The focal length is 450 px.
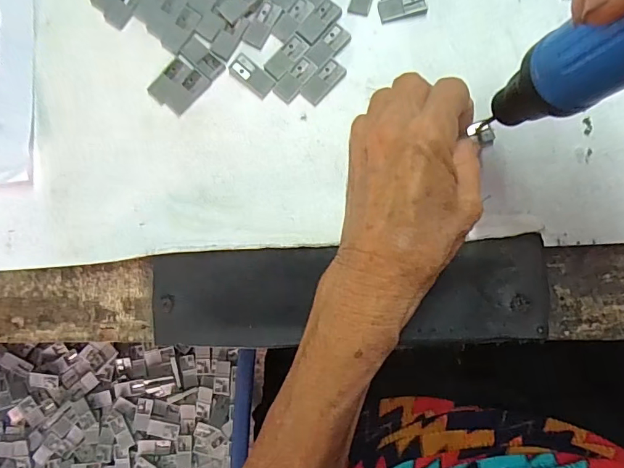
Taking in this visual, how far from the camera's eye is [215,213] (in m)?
0.259

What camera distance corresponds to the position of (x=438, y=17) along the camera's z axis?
27.1cm

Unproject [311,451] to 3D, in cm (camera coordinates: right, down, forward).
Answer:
(0.0, 9.9, 20.6)

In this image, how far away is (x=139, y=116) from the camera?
272 mm

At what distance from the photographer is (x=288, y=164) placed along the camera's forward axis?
10.45 inches

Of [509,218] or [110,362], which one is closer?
[509,218]

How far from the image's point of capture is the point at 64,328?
260mm

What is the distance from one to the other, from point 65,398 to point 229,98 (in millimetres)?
322

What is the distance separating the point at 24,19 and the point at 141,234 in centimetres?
16.0

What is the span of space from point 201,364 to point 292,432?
0.215 meters

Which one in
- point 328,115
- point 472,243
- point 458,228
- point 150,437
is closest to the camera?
point 458,228

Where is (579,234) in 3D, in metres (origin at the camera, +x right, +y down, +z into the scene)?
(0.147, 0.000, 0.249)

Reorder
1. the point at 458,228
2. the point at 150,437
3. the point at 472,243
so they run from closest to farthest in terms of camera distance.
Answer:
the point at 458,228 → the point at 472,243 → the point at 150,437

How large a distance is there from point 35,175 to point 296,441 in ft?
0.697

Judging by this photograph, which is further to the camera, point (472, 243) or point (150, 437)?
point (150, 437)

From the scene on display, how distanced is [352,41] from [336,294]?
0.510 feet

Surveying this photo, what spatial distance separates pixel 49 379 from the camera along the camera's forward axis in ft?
1.367

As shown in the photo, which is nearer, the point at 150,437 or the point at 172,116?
the point at 172,116

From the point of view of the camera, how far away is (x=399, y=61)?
0.270 meters

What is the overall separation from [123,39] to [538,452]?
0.353m

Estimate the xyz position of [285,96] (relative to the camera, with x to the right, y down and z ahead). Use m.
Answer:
(-0.016, -0.082, 0.269)

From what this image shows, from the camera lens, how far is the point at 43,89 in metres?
0.275

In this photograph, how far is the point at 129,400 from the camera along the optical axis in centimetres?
40.8
